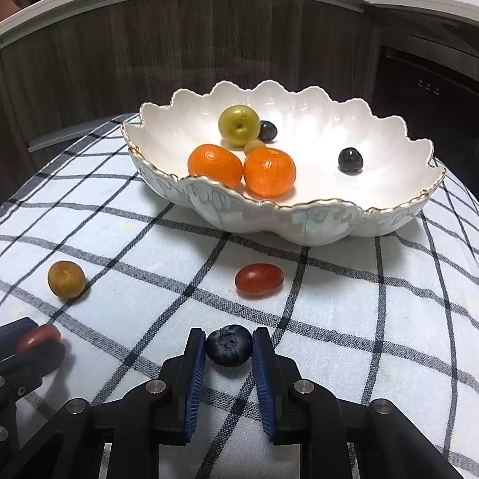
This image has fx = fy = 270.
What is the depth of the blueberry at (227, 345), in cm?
12.2
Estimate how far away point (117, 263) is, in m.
0.18
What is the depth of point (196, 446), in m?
0.10
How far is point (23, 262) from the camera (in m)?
0.18
